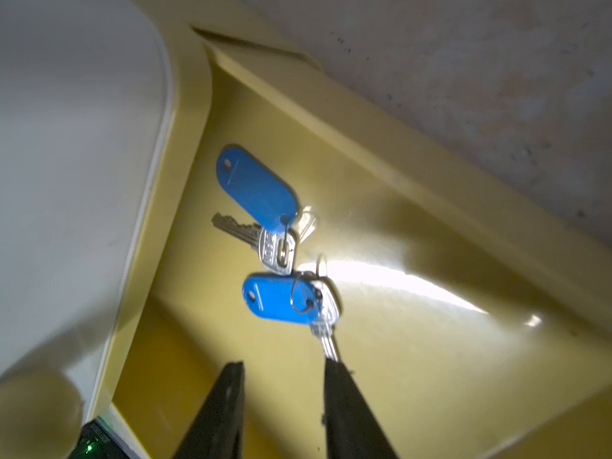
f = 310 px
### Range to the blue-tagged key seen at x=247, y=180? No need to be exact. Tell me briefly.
Its depth is about 0.15m.

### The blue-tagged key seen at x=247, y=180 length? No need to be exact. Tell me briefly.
0.05m end to end.

